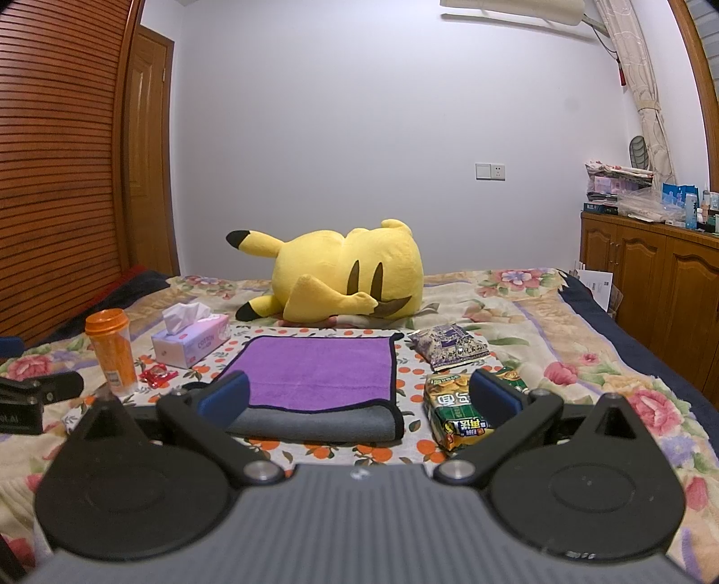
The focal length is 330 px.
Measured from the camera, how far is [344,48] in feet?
5.146

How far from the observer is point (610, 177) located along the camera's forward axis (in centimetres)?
132.9

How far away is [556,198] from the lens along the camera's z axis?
5.418ft

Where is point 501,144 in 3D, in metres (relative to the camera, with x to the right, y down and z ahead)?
(0.789, -0.857, 1.623)

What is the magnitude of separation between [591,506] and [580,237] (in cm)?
213.3

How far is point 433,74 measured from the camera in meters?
1.562

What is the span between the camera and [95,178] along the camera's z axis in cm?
78.5

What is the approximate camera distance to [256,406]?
0.424 m

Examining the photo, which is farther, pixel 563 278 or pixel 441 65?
pixel 441 65

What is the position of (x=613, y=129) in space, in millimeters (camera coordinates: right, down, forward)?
(1593, -1055, 1446)

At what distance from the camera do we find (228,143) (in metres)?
1.801

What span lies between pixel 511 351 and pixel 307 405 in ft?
1.355

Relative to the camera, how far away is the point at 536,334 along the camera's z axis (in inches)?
26.72

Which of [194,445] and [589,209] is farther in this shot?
[589,209]

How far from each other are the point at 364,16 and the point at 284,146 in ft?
3.246

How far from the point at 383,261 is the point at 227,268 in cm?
155.7

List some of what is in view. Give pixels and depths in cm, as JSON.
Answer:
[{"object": "snack bag", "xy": [454, 413], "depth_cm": 36.1}]

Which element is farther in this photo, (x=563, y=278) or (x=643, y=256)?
(x=643, y=256)
